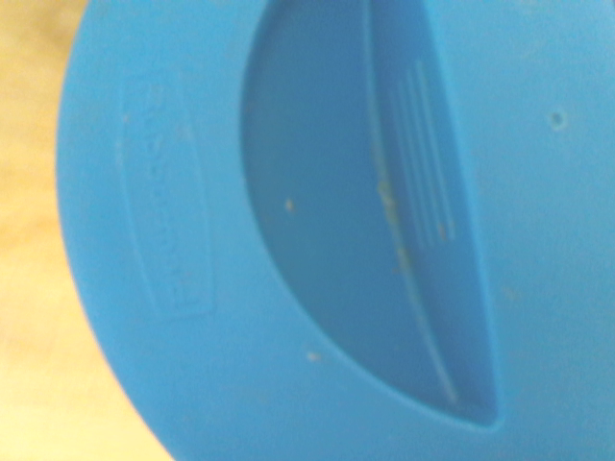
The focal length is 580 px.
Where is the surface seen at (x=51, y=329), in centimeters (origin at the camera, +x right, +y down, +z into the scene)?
(-14.7, 6.0, 33.7)

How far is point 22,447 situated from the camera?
33.4cm

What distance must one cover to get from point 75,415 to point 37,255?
0.094 meters

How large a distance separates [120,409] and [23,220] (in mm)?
123

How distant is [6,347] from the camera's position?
1.095ft

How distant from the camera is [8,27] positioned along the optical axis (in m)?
0.335

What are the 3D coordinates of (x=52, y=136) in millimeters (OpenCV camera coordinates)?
(-148, -51, 339)

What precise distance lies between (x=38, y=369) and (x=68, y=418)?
1.30 inches

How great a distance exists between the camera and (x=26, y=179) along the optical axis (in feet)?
1.104

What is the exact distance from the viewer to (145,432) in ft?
1.125

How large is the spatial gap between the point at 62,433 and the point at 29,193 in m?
0.139

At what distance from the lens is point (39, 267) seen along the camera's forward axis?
13.27 inches

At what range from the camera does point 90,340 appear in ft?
1.115

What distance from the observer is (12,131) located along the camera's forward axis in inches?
13.21

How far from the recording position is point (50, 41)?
338mm

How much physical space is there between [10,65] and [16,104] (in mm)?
22

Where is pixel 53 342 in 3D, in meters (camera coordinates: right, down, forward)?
(-0.146, 0.067, 0.337)
